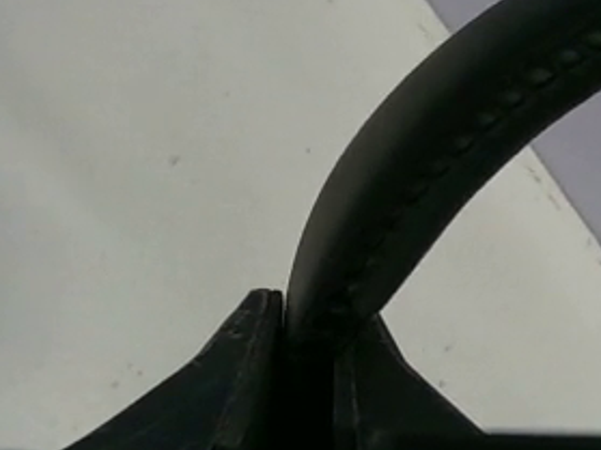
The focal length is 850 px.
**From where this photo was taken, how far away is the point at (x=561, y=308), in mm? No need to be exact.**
693

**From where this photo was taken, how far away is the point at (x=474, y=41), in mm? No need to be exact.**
93

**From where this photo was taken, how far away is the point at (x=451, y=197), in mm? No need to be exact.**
96

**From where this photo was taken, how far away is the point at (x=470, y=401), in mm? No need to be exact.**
629

